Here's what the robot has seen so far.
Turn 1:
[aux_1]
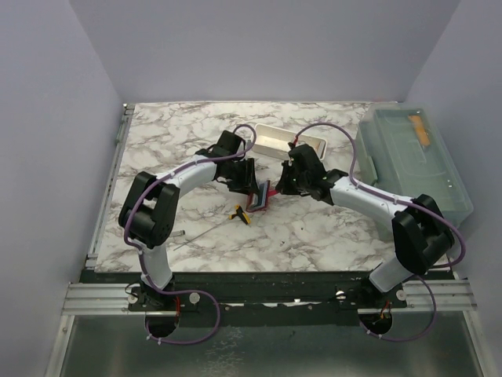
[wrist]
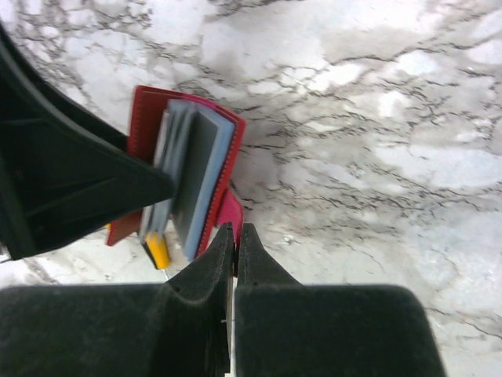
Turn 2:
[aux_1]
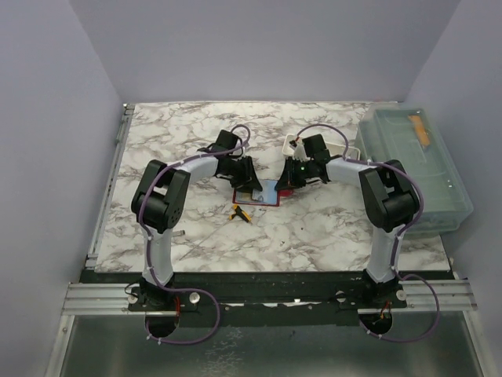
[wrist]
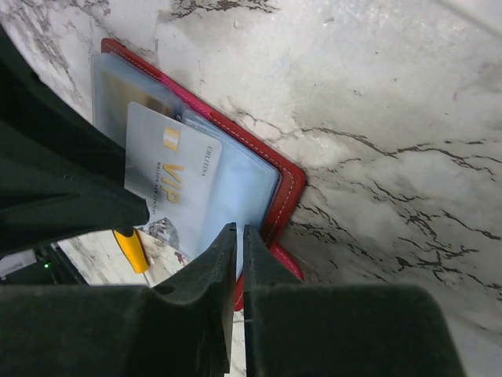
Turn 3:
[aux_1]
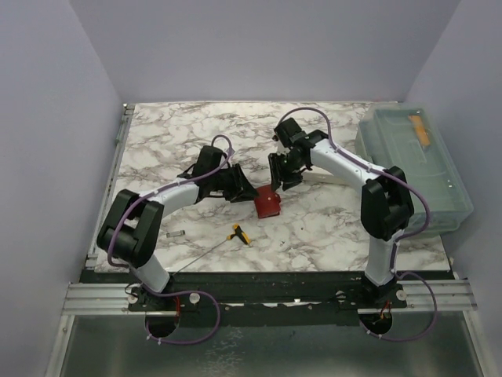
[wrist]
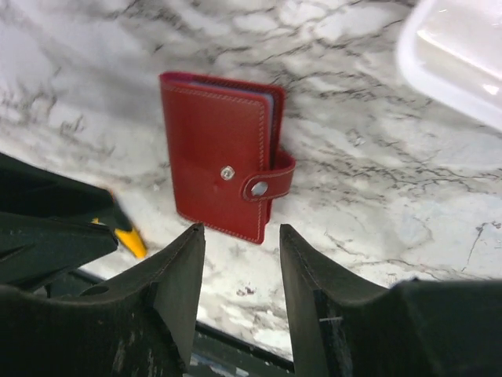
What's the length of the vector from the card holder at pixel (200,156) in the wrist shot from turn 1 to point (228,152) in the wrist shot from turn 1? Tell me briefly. That's roughly 0.021 m.
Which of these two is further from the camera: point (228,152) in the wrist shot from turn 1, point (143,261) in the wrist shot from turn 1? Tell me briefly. point (143,261) in the wrist shot from turn 1
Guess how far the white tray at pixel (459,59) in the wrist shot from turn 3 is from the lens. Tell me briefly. Roughly 0.146 m from the viewpoint.
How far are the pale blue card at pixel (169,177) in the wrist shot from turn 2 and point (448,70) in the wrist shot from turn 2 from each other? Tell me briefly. Around 0.134 m, point to point.
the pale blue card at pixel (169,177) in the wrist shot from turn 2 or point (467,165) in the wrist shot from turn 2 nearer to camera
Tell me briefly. point (467,165) in the wrist shot from turn 2
